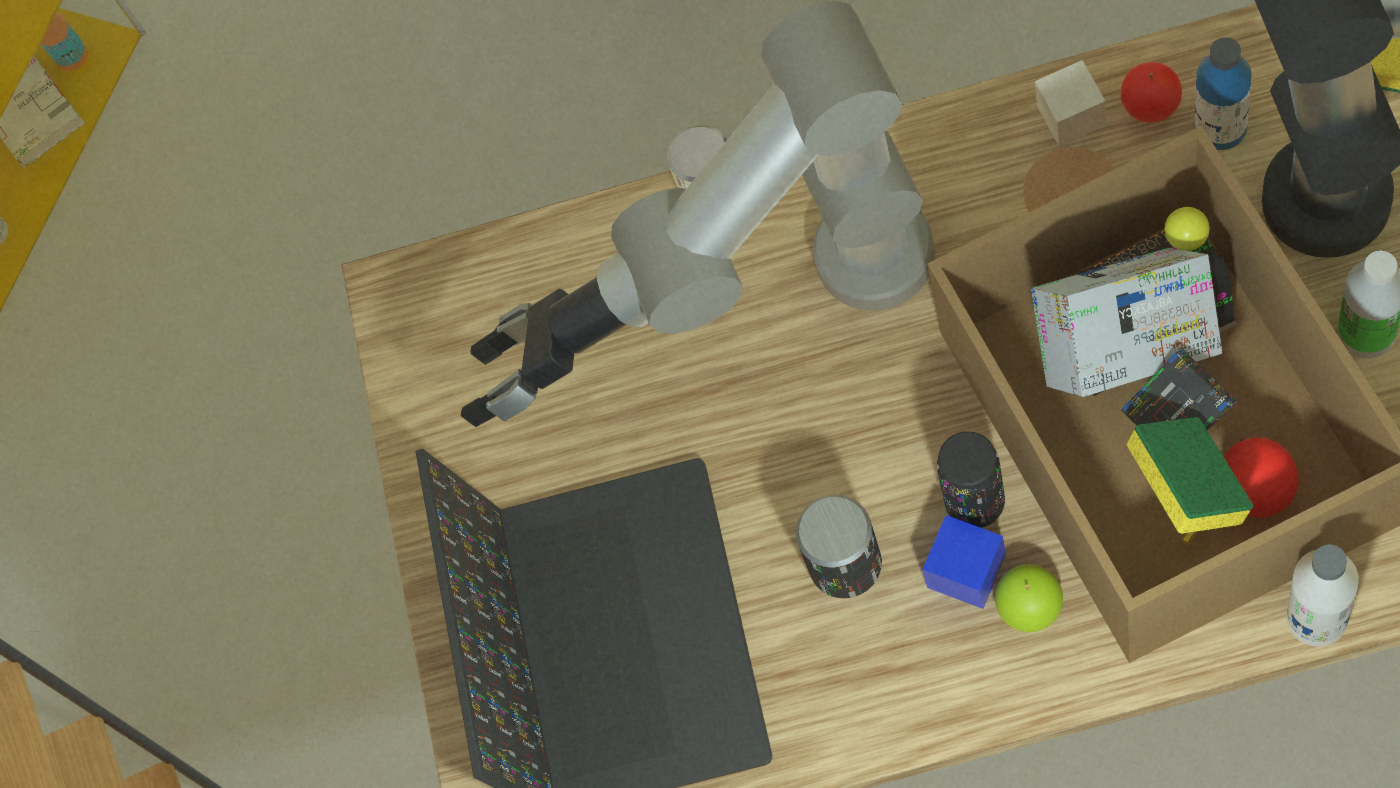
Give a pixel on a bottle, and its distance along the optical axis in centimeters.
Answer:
(1322,596), 226.5 centimeters

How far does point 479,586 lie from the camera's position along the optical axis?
2.420 metres

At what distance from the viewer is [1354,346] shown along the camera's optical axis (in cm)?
247.1

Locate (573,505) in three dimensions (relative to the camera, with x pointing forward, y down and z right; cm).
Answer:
(255.5, 11.5, -13.0)

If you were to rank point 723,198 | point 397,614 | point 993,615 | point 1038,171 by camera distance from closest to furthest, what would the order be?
point 723,198
point 993,615
point 1038,171
point 397,614

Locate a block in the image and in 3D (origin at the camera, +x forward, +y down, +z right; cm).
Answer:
(1070, 103), at (258.6, -30.2, 38.6)

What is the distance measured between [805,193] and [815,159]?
29.1 cm

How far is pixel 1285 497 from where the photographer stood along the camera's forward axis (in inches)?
93.71

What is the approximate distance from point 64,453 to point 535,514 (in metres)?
1.397

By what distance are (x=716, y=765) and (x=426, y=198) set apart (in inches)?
61.54

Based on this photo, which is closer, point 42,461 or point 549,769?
point 549,769

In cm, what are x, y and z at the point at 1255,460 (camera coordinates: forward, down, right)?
(237.6, 6.4, 53.1)

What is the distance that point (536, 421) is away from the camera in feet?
8.564

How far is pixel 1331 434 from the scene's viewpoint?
8.074 ft

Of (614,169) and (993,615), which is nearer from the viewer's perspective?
(993,615)

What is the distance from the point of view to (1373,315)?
2.390 m

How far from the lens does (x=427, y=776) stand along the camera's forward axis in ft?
11.269

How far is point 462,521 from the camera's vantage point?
243.3 cm

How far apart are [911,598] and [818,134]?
1.667 ft
